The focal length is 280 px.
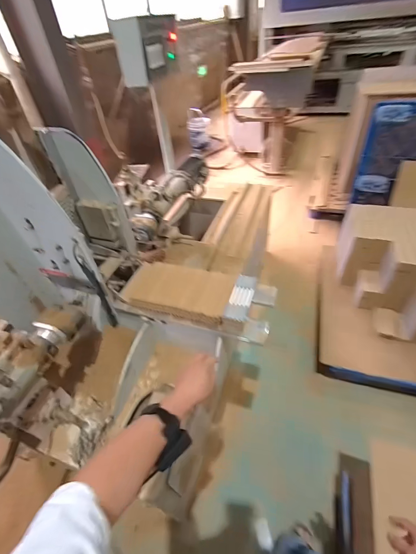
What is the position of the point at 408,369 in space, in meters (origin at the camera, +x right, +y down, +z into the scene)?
(0.838, 0.387, 1.165)

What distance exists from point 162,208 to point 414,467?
1313 millimetres

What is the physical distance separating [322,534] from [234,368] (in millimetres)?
692

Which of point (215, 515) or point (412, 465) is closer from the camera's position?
point (412, 465)

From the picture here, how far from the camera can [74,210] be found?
0.89 metres

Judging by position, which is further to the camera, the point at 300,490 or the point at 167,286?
the point at 300,490

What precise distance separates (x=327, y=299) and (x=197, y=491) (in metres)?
1.18

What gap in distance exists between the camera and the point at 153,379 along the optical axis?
0.90 metres

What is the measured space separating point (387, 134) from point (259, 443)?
1938mm

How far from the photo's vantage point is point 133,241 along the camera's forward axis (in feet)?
3.13

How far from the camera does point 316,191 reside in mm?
2630

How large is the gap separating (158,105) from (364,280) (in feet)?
4.94

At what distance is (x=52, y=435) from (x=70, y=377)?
0.539 ft

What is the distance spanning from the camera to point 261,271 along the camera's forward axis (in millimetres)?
2028

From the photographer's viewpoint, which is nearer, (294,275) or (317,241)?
(294,275)

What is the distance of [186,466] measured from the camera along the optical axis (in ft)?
3.38

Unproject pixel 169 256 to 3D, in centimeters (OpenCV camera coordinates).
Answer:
(-16.8, -9.0, 123.0)

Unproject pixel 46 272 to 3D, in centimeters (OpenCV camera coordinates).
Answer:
(-51.7, -1.5, 88.8)

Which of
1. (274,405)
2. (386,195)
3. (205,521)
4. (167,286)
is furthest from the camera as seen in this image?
(386,195)

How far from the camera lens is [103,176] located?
81.1 centimetres

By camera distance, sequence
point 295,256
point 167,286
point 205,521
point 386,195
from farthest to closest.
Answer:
point 295,256 → point 386,195 → point 205,521 → point 167,286

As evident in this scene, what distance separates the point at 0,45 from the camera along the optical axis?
5.872 ft

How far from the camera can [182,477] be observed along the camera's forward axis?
39.86 inches
